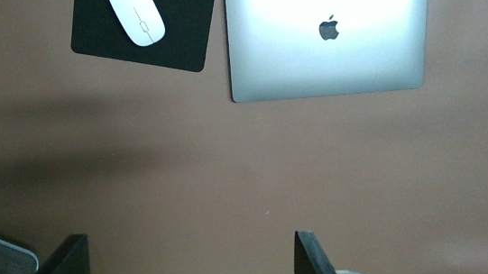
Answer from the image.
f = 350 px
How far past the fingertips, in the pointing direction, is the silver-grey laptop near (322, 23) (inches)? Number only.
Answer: 14.9
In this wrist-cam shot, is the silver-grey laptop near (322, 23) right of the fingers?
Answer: Yes
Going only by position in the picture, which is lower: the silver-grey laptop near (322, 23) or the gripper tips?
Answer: The gripper tips
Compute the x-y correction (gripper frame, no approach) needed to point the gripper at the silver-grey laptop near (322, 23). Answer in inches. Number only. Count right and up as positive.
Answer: (6.7, 6.2)
